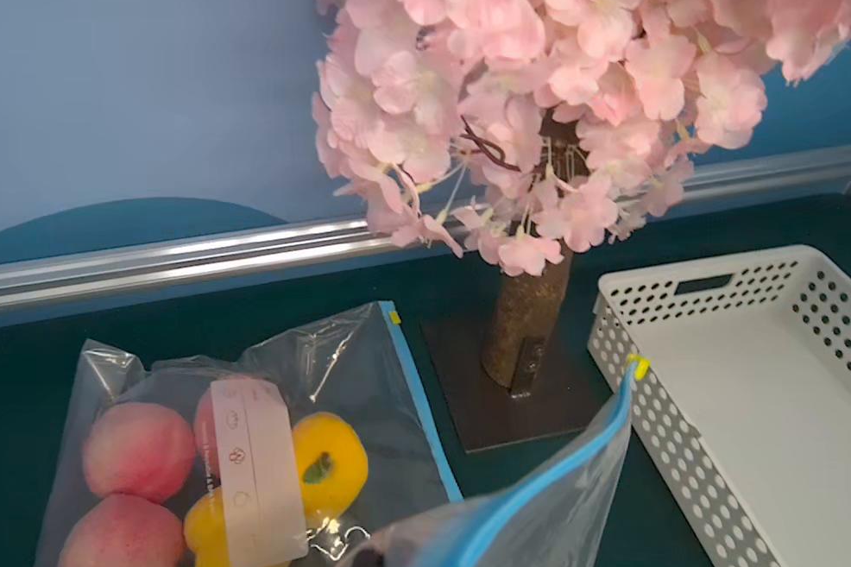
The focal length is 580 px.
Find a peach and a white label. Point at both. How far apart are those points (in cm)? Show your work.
Peach: pixel (139, 445), depth ≈ 39.9 cm
White label: pixel (254, 424), depth ≈ 40.4 cm
Gap in the image plane ≈ 7.9 cm
Depth gap = 40.4 - 39.9 = 0.5 cm
Total distance = √(gap in the image plane² + depth gap²) = √(7.9² + 0.5²) = 7.9 cm
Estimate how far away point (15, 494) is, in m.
0.449
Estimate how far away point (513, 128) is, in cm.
30.0
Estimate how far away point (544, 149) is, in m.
0.321
